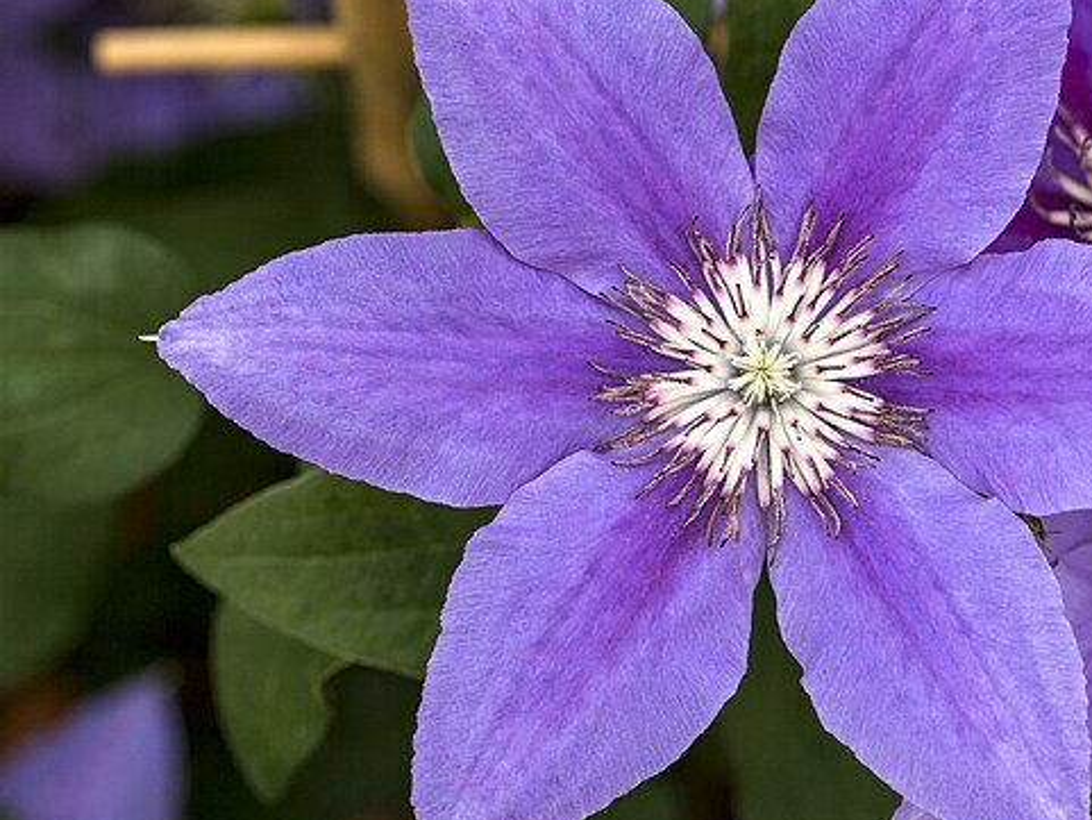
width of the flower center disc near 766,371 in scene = 4.1 cm
